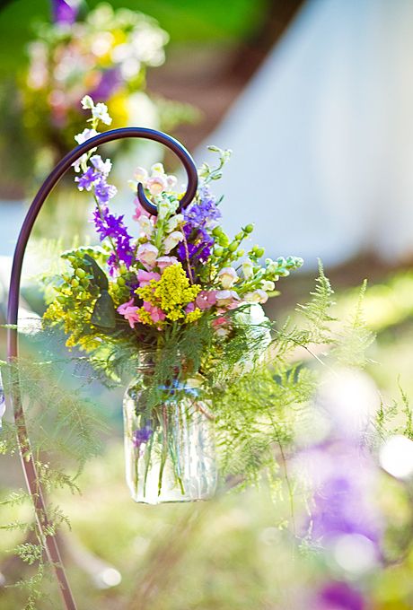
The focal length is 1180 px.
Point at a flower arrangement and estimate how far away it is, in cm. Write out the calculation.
Pixel: (165, 315)
Endpoints: (101, 103), (187, 498)
Apparent size = √((187 − 101)² + (498 − 103)²) = 404 px
Physical size ≈ 37.9 cm
Distance from the camera = focal length × physical size / apparent size = 1180 × 37.9 / 404 = 110.7 cm
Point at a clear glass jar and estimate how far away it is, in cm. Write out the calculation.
Pixel: (169, 441)
Endpoints: (147, 366), (178, 501)
Apparent size = √((178 − 147)² + (501 − 366)²) = 139 px
Physical size ≈ 13.0 cm
Distance from the camera = focal length × physical size / apparent size = 1180 × 13.0 / 139 = 110.4 cm
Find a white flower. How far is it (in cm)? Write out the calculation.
Pixel: (255, 334)
Endpoints: (250, 370), (255, 303)
Apparent size = √((255 − 250)² + (370 − 303)²) = 67 px
Physical size ≈ 6.2 cm
Distance from the camera = focal length × physical size / apparent size = 1180 × 6.2 / 67 = 109.2 cm
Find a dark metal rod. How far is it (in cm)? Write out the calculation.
Pixel: (13, 318)
Endpoints: (64, 605), (107, 131)
Apparent size = √((107 − 64)² + (605 − 131)²) = 476 px
Physical size ≈ 44.7 cm
Distance from the camera = focal length × physical size / apparent size = 1180 × 44.7 / 476 = 110.8 cm
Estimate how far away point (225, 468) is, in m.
1.127
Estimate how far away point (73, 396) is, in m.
1.081
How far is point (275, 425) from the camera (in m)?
1.114
